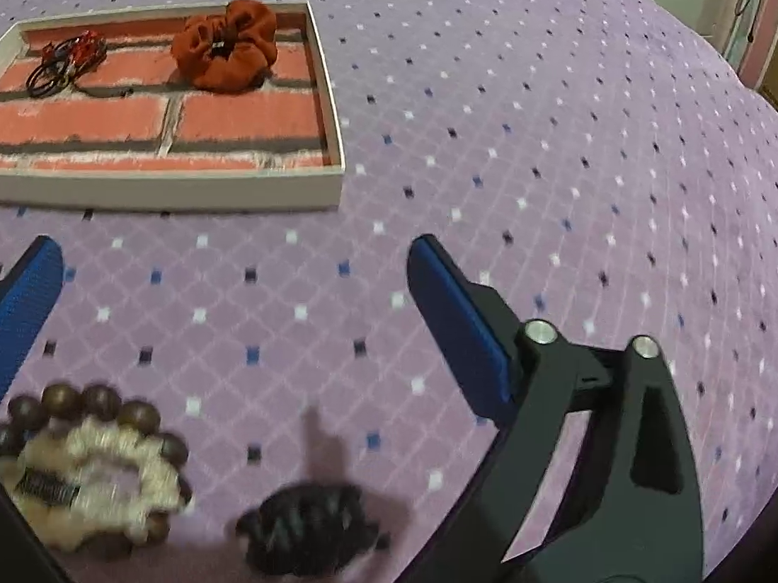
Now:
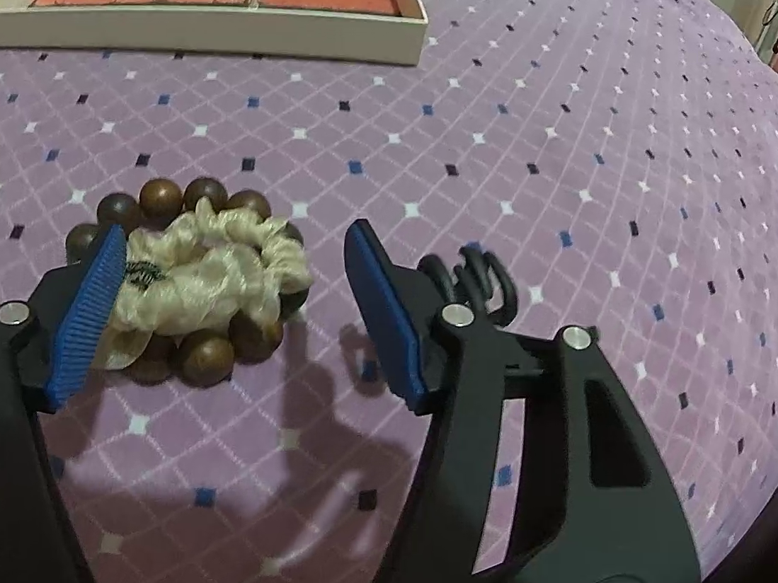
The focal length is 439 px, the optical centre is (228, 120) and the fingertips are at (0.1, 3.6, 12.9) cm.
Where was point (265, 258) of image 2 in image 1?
[141, 481]
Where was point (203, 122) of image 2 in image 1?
[107, 303]
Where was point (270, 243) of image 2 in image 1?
[147, 466]
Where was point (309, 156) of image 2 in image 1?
[207, 343]
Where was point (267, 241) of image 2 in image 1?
[145, 464]
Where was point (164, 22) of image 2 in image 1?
[67, 187]
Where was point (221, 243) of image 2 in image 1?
[105, 461]
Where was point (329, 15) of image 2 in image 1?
[234, 174]
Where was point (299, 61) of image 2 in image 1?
[208, 218]
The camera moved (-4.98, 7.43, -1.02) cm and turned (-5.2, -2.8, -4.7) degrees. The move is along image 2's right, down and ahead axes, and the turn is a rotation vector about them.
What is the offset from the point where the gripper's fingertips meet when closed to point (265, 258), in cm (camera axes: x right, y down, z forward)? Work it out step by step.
Same point in image 1: (141, 481)
Lens distortion: too large to triangulate
Depth by eye ≈ 14.1 cm
Right of the camera ≈ 1.2 cm
Down from the camera ≈ 4.6 cm
Offset = (right, down, depth) - fingertips = (1.2, 4.6, 14.1) - (0.1, 3.6, 12.9) = (1.1, 1.0, 1.2) cm
Between the fingers? maybe
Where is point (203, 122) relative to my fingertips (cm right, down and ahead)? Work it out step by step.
Same point in image 1: (107, 303)
Lens distortion: too large to triangulate
Depth by eye ≈ 24.1 cm
Right of the camera = (x - centre x) * depth / focal length = (203 - 228) * 24.1 / 439 = -1.4 cm
Down from the camera = (y - centre y) * depth / focal length = (122 - 120) * 24.1 / 439 = 0.1 cm
Offset = (right, down, depth) - fingertips = (-1.4, 0.1, 24.1) - (0.1, 3.6, 12.9) = (-1.5, -3.5, 11.2) cm
Between the fingers? no
